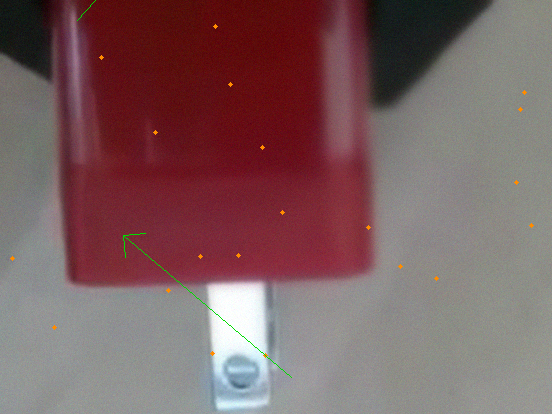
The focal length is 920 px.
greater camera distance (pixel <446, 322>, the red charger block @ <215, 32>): pixel <446, 322>
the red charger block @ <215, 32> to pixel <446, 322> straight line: 67 millimeters
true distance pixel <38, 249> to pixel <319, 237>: 64 millimeters
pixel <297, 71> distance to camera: 76 millimeters
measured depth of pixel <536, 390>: 129 millimeters
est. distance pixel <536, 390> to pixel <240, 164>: 72 millimeters
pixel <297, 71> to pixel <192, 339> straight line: 63 millimeters
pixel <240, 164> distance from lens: 77 millimeters
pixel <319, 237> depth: 78 millimeters
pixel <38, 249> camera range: 130 millimeters
